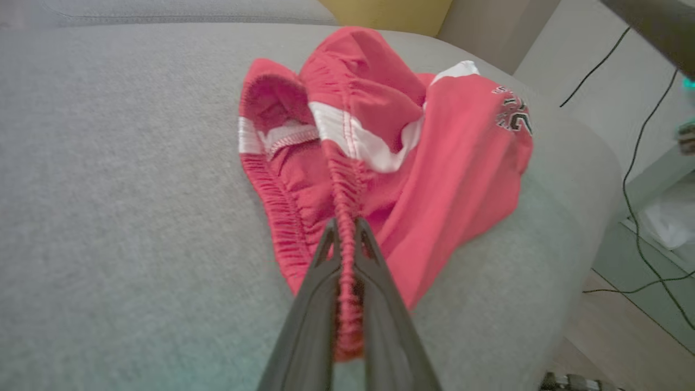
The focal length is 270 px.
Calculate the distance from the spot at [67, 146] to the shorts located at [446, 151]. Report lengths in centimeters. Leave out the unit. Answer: 20.7
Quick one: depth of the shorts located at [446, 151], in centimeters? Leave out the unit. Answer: 15.5
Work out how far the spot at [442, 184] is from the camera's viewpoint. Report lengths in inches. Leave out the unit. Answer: 5.6
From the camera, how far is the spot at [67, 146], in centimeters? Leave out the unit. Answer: 13.3
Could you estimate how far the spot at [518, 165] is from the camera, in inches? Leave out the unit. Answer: 8.2
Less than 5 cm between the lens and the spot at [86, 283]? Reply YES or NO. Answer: NO
